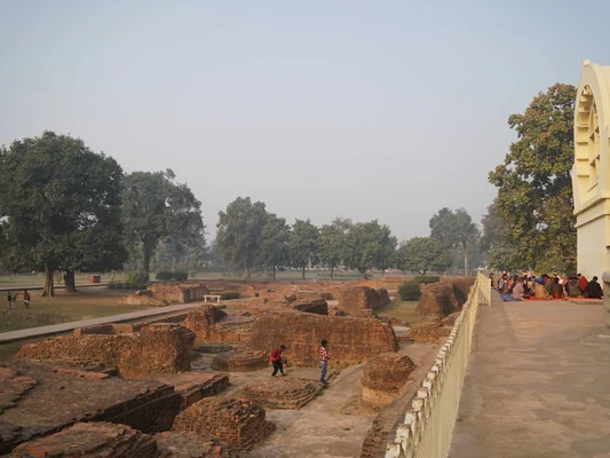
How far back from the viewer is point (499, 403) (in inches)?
157

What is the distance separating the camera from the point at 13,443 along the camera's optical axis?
5.86 m

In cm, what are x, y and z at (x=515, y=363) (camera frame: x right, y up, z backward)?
(236, -151, -554)

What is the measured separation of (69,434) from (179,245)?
49.0 metres

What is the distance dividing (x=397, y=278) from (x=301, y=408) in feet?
118

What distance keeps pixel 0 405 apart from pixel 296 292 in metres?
28.2

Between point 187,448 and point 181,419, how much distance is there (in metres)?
1.95

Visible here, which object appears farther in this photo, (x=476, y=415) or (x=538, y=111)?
(x=538, y=111)

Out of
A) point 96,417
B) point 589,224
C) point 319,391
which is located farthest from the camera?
point 589,224

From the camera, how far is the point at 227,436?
792 centimetres

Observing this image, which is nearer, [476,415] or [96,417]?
[476,415]

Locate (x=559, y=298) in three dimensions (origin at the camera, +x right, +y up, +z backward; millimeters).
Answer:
(7154, -1952, -13959)

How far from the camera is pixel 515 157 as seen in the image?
75.9 feet

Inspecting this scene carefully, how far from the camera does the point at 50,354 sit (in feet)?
44.1

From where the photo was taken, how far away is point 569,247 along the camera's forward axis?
21.5 m

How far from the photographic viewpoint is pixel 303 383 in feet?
38.3

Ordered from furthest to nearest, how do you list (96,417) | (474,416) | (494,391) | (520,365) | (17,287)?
(17,287) > (96,417) > (520,365) > (494,391) > (474,416)

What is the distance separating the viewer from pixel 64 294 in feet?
103

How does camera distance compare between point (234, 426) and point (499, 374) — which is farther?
point (234, 426)

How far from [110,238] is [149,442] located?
1051 inches

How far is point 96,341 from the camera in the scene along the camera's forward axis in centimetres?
1370

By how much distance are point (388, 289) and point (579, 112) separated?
2712 cm

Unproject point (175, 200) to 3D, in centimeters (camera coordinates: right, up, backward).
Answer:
(-1278, 276, -4856)
